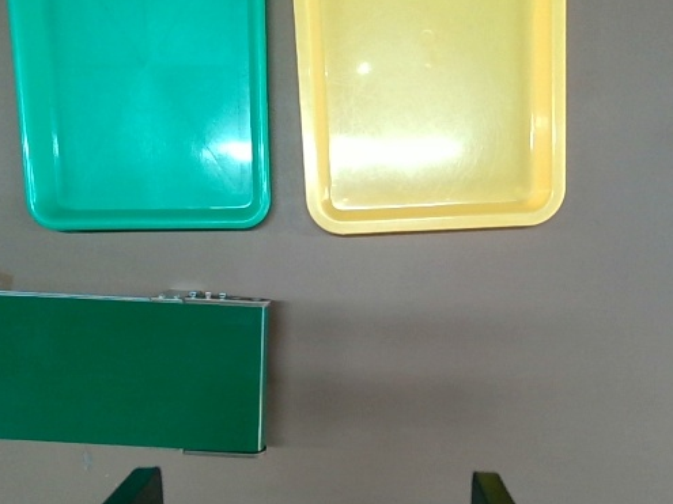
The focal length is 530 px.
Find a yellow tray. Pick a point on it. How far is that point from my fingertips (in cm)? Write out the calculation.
Where the fingertips would meet: pixel (322, 484), depth ≈ 16.4 cm
Yellow tray: pixel (433, 65), depth ≈ 54.1 cm
Ahead = object depth - fingertip depth = 54.1 - 16.4 = 37.7 cm
Right of the fingertips ≈ 8.9 cm
Down from the fingertips ≈ -29.5 cm
Total distance = √(ahead² + right² + down²) = √(37.7² + 8.9² + (-29.5)²) = 48.7 cm
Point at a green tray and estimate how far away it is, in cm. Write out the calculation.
Pixel: (140, 59)
Opposite edges: (18, 98), (265, 93)
Size in pixels = √((265 - 18)² + (98 - 93)²) = 247 px
Physical size ≈ 25.0 cm
Depth = focal length × physical size / size in pixels = 530 × 25.0 / 247 = 53.6 cm
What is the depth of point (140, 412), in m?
0.521
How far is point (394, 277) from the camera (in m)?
0.572
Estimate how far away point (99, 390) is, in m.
0.518
